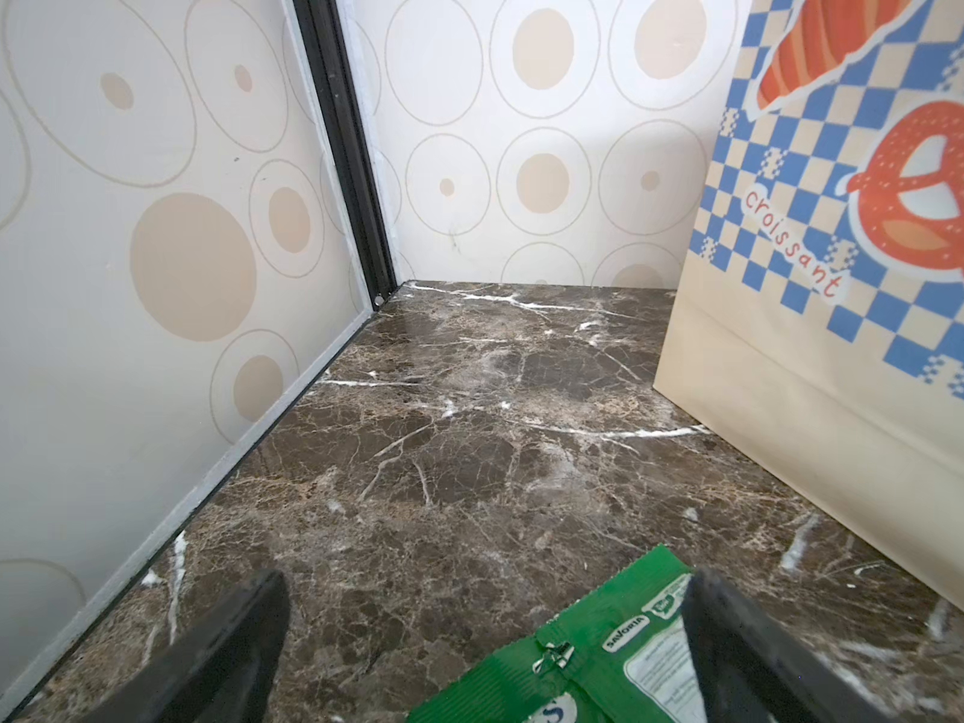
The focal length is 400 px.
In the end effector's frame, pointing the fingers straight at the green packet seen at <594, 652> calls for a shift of 4.2 cm to the right and 7.9 cm down.
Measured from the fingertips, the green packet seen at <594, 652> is 9.5 cm away.
